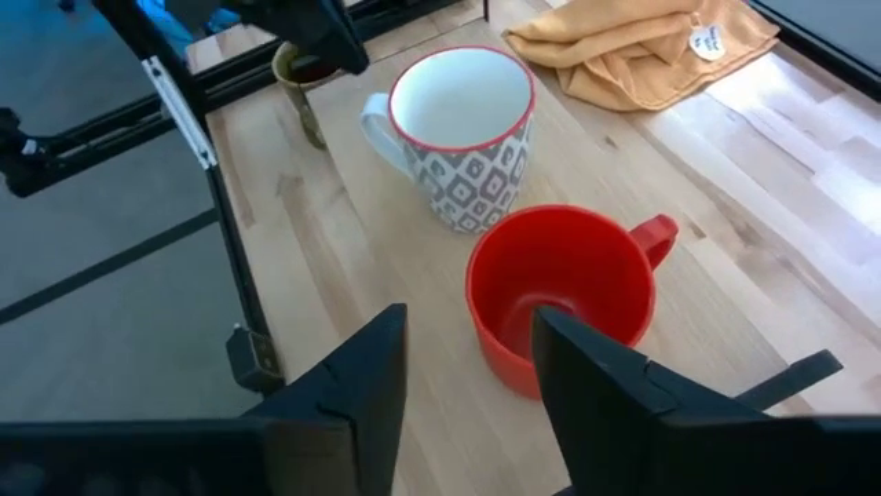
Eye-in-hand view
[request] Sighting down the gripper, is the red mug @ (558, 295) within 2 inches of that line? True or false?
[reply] False.
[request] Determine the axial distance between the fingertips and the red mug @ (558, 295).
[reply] 6.3 inches more.
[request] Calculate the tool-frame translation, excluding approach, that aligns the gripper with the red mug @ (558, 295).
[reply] You'd move 2.5 inches to the right and 2.9 inches down.
